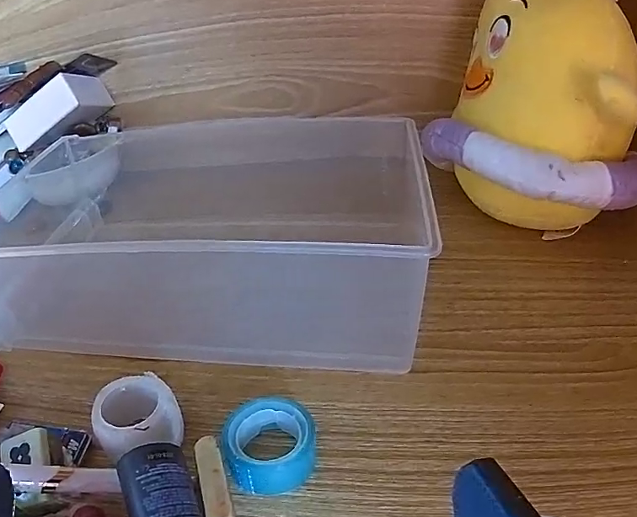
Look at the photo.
[request] How far away from the viewer does pixel <441, 41> sit?
[reply] 401 millimeters
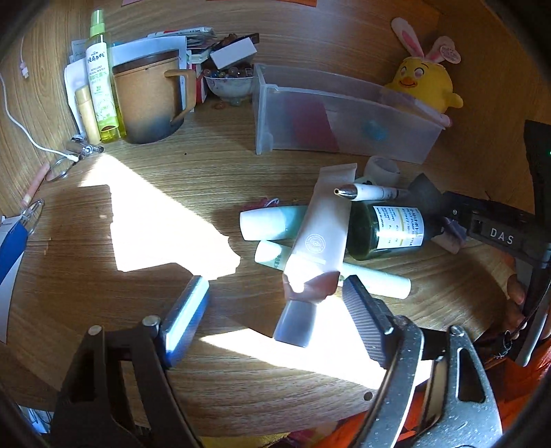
[request] How far away from the viewer does pixel <184, 240> sit?
[reply] 144 millimeters
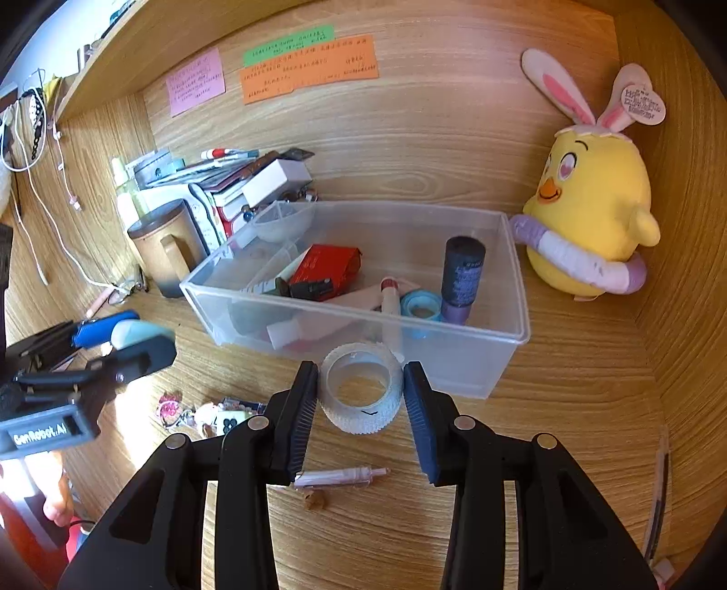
[request] How far away from the viewer does pixel <258, 439> sit?
[reply] 69 millimeters
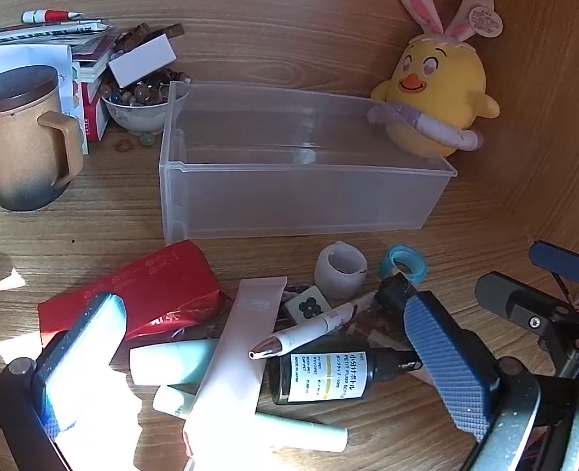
[request] How far away from the viewer does pixel <534, 143> sit?
[reply] 348 millimeters
